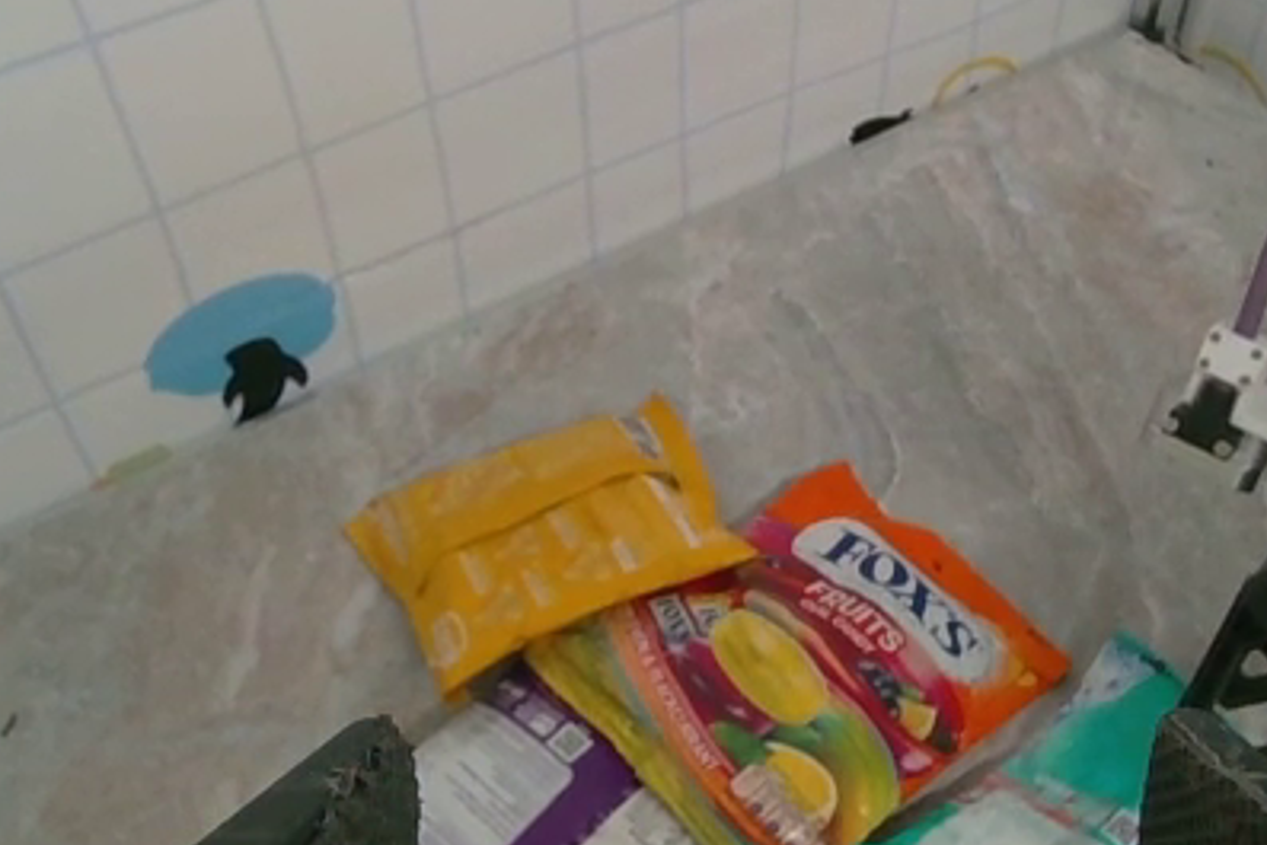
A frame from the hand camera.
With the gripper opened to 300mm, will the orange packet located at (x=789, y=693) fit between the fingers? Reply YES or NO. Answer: YES
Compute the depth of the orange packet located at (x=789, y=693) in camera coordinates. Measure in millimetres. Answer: 443mm
